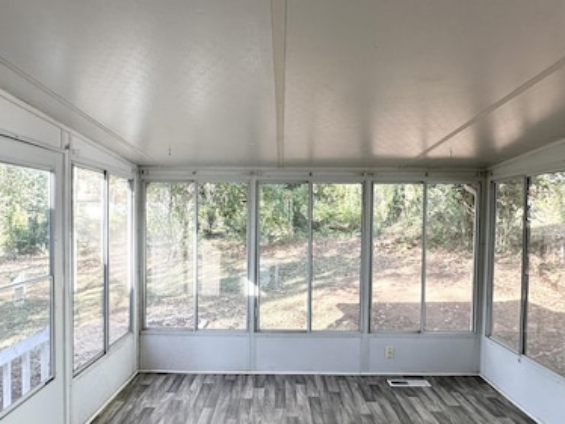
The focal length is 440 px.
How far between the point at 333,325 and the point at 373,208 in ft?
4.92

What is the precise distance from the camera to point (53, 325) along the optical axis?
312 cm

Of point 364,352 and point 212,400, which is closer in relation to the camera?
point 212,400

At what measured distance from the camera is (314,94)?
229 centimetres

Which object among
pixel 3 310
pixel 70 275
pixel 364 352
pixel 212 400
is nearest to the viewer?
pixel 3 310

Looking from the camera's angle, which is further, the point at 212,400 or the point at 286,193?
the point at 286,193

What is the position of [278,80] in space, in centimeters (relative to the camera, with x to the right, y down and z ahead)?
(-2, -61, 206)

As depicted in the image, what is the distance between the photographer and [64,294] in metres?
3.27

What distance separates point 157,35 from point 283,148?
2470mm

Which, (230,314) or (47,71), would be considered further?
(230,314)

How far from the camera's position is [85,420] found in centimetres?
369

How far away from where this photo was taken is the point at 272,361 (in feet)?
17.0

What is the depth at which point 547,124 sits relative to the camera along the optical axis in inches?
121

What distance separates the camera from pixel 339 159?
4.70 meters

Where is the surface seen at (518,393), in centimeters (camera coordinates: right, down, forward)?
(234, 180, 429)

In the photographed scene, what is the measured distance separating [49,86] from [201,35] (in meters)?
1.16

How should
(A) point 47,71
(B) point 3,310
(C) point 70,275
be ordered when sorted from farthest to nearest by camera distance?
(C) point 70,275, (B) point 3,310, (A) point 47,71

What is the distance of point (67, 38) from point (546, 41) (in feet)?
5.65

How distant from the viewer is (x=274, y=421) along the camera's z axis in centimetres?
386

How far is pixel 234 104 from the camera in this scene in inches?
98.6

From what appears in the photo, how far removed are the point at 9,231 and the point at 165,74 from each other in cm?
151

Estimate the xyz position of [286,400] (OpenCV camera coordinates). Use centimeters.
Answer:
(3, 192, 435)

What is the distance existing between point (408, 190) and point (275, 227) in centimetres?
168
